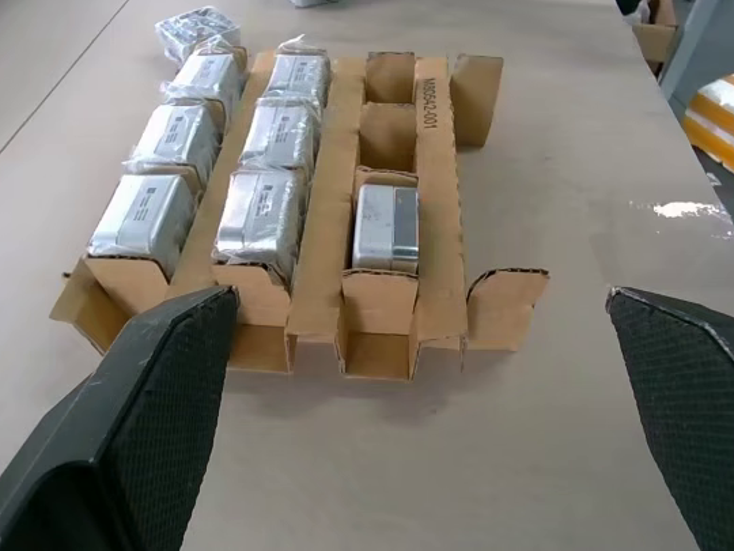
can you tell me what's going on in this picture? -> two dark gripper fingers reach over a pale surface where silver metallic blocks, many wrapped in clear plastic, sit in a brown slotted holder.
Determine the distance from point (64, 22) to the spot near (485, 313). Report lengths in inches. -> 15.0
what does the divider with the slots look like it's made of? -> it looks like it's made of brown corrugated cardboard.
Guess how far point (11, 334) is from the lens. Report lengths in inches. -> 8.2
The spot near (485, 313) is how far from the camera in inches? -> 7.6
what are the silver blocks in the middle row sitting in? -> a slotted cardboard holder
